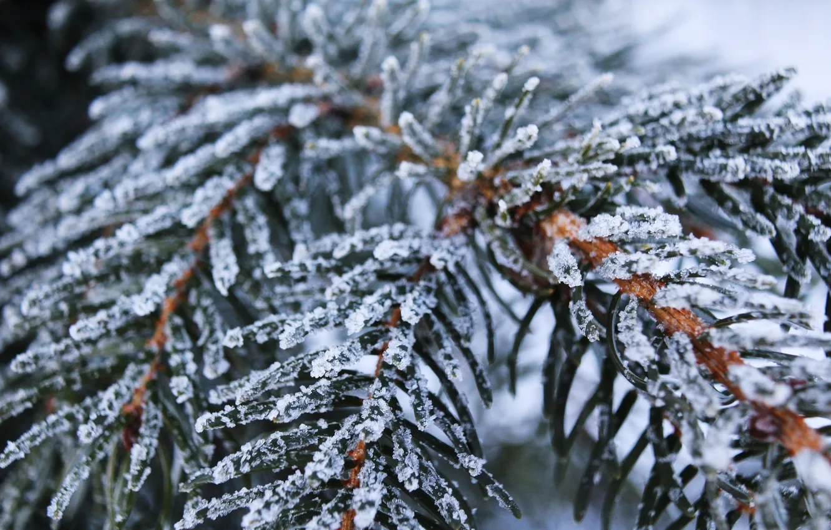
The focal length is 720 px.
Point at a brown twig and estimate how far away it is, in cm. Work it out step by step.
Pixel: (690, 327)
Opposite edges: (553, 214), (830, 459)
Span in the image = √((830 − 553)² + (459 − 214)²) = 370 px
True span ≈ 4.0 cm
Depth = focal length × true span / span in the image = 720 × 4.0 / 370 = 7.8 cm
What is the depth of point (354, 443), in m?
0.080
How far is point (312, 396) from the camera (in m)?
0.083
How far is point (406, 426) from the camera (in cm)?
8.4
